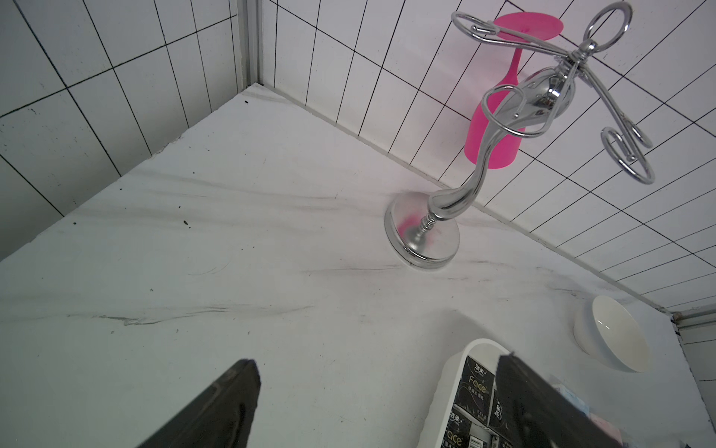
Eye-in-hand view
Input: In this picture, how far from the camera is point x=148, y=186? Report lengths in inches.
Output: Approximately 13 inches
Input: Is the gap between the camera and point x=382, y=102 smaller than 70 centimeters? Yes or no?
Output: Yes
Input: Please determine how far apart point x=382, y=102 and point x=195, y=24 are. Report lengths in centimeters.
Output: Approximately 32 centimeters
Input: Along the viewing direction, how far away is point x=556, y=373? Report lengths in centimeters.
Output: Approximately 41 centimeters
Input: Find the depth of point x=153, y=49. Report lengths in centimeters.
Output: Approximately 34 centimeters
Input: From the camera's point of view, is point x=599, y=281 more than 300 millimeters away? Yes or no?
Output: Yes
